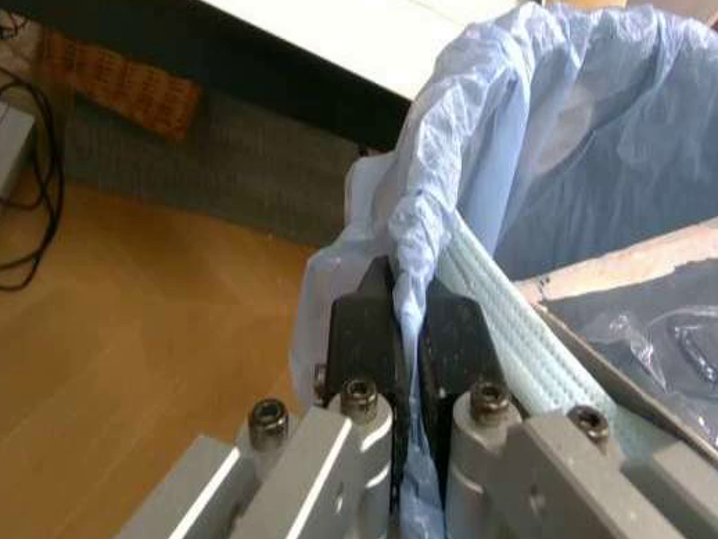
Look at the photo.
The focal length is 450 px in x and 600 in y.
Operator: Given 400 mm, is the surface at (x=135, y=408) nearer the camera than that?
Robot: No
Operator: Given 600 mm, is the surface at (x=293, y=223) nearer the camera than that?
Robot: No
Operator: Given 1700 mm, is the surface at (x=130, y=493) nearer the camera than that?
Robot: Yes
Operator: Given 400 mm, is the surface at (x=531, y=143) nearer the camera than that?
Robot: Yes
